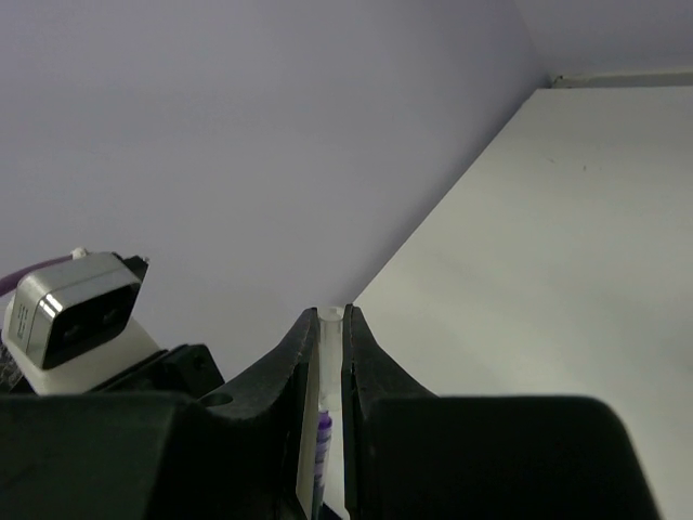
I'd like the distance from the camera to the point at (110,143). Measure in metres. Estimated at 0.486 m.
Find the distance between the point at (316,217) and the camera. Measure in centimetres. I'd estimate 62.0 cm.
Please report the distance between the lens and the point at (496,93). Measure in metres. Depth: 0.674 m.
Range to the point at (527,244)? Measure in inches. Approximately 19.8 in.
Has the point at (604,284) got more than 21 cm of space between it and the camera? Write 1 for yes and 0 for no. 1
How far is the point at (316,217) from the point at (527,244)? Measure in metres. About 0.286 m, straight-line.
